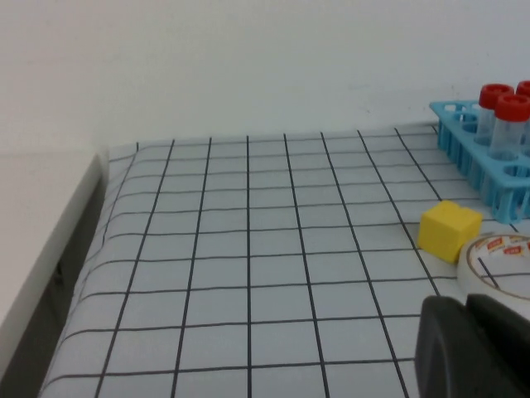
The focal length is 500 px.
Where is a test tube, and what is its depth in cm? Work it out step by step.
Location: (490, 91)
Edge pixels: (474, 140), (500, 84)
Size in the image = √((500 - 474)² + (140 - 84)²) = 62 px
Real size ≈ 5.5 cm
Distance = focal length × real size / size in the image = 500 × 5.5 / 62 = 44.4 cm
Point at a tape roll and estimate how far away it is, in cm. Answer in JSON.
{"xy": [493, 261], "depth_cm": 40.9}
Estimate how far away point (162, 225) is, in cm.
47.0
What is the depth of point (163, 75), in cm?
59.3
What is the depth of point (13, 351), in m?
0.39
